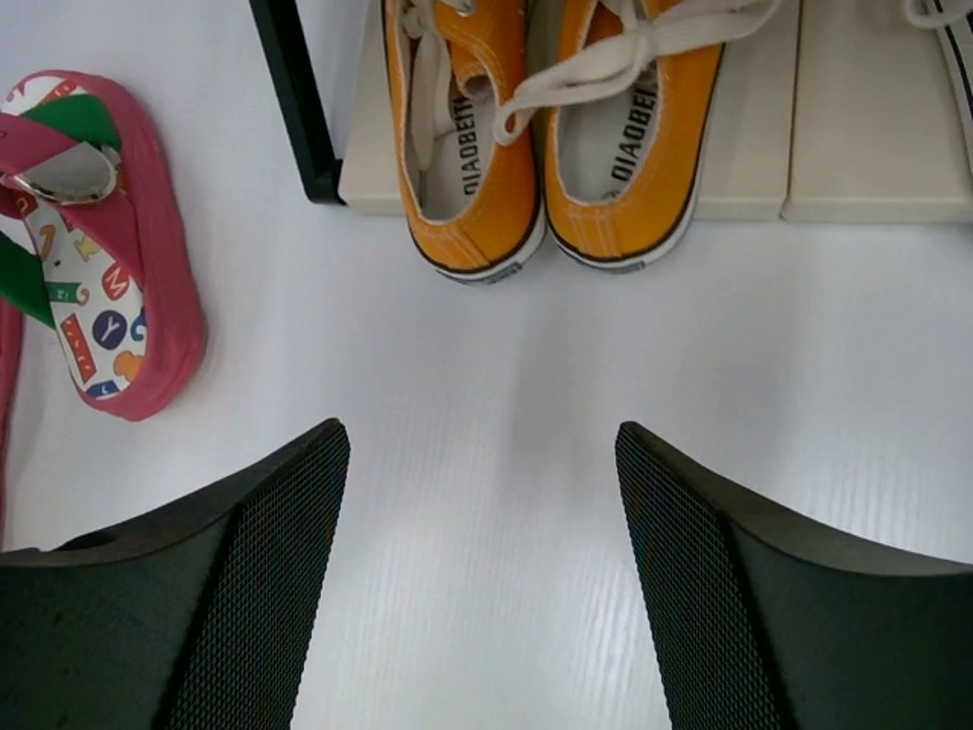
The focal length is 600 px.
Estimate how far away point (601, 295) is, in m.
0.309
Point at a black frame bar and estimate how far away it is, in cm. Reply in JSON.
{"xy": [282, 60], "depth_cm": 30.1}
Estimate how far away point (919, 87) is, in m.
0.254
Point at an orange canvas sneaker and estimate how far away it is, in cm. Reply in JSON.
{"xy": [636, 76], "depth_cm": 22.7}
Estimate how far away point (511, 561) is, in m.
0.307
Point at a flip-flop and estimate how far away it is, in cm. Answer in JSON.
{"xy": [107, 277], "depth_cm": 35.7}
